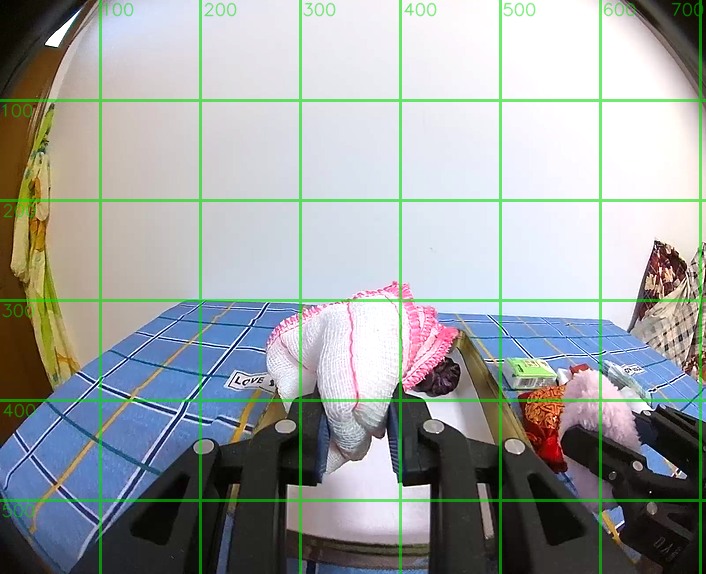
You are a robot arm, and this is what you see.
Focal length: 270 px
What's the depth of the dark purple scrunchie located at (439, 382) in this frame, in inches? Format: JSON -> {"answer_in": 9.7}
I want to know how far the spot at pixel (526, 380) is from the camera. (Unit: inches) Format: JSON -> {"answer_in": 10.3}
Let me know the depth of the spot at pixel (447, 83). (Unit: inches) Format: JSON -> {"answer_in": 14.5}
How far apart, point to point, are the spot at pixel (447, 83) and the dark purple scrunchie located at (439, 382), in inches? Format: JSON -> {"answer_in": 19.8}
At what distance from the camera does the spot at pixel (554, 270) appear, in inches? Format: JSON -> {"answer_in": 19.3}
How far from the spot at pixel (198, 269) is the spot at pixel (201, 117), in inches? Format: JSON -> {"answer_in": 12.5}
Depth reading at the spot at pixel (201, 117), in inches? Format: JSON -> {"answer_in": 15.3}
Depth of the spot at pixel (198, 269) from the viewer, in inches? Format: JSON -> {"answer_in": 19.7}
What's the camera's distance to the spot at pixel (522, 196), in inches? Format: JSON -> {"answer_in": 17.7}
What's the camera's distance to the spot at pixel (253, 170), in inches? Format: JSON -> {"answer_in": 17.3}
